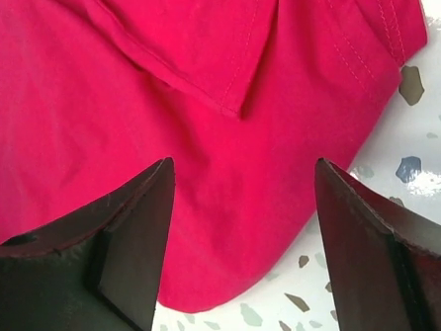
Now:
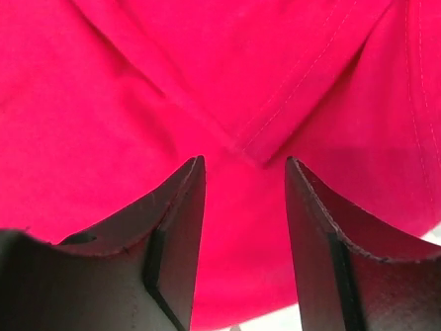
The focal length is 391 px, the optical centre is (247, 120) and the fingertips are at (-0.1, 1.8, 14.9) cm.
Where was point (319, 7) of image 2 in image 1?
out of view
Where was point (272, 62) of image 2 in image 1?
[225, 35]
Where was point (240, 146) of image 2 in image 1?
[220, 103]
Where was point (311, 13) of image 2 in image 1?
out of view
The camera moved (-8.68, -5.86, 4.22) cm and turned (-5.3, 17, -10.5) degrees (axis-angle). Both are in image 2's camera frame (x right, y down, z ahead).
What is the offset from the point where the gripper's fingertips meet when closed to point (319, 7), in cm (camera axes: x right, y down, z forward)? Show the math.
In image 1: out of view, so can't triangulate
Depth by eye ~ 18.1 cm
Right of the camera = (x - centre x) * depth / focal length = (319 - 247) * 18.1 / 391 = 3.3 cm
Down from the camera = (y - centre y) * depth / focal length = (7 - 120) * 18.1 / 391 = -5.2 cm
From the fingertips = (right, down, depth) - fingertips = (3.3, -5.2, 18.1) - (-0.1, 1.8, 14.9) = (3.4, -7.0, 3.2) cm
Between the fingers? no
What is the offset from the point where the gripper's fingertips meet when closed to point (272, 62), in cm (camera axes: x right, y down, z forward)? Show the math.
In image 1: (225, 35)
Lens distortion: small
With the camera's turn undone = (225, 35) rotated by (5.3, -17, 10.5) degrees = (123, -24)
Disparity in x = 123 - 272 = -149 px
Pixels from centre = 123 - 247 = -124 px
Depth = (focal length * move right - pixels from centre * move ahead) / disparity = (391 * (-8.68) - (-124) * 4.22) / (-149) = (-3393.88 - (-523.28)) / (-149) = -2870.6 / (-149) = 19.3 cm
Right of the camera = (x - centre x) * depth / focal length = (272 - 247) * 19.3 / 391 = 1.2 cm
Down from the camera = (y - centre y) * depth / focal length = (62 - 120) * 19.3 / 391 = -2.9 cm
From the fingertips = (right, down, depth) - fingertips = (1.2, -2.9, 19.3) - (-0.1, 1.8, 14.9) = (1.3, -4.7, 4.4) cm
Between the fingers? no
